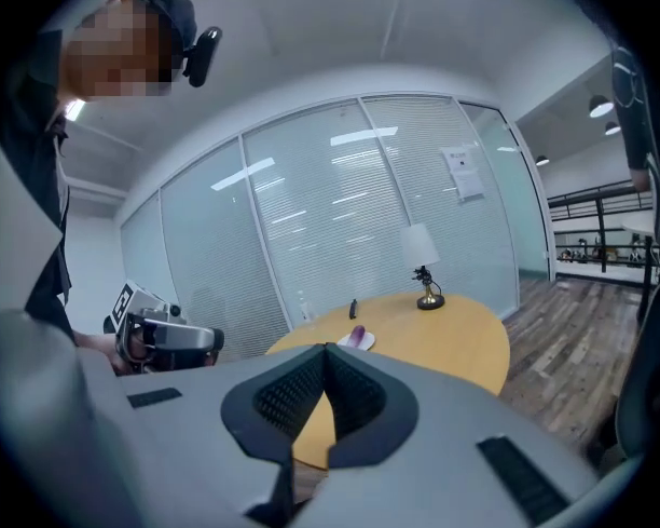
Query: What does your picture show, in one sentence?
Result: It shows a wide-angle view past a gripper's jaws towards a wooden table with a lamp and a plate on it, in a room with glass partition walls and a person at the left.
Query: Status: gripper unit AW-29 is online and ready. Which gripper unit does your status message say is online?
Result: AW-29
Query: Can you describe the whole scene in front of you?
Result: A gripper with dark jaws is pointed at a rounded yellow wooden table holding a lamp with a white shade, a purple object on a white plate and a small dark object. Behind the table is a glass partition with blinds and a sheet of paper stuck to it, and to the right is a wood-look floor leading to a railing. A person with a blurred face is at the left beside another gripper-like device, and part of someone's arm shows at the right edge.
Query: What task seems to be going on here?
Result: Possibly handling items on a table with grippers
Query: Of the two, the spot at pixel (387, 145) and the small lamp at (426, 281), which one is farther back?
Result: The spot at pixel (387, 145).
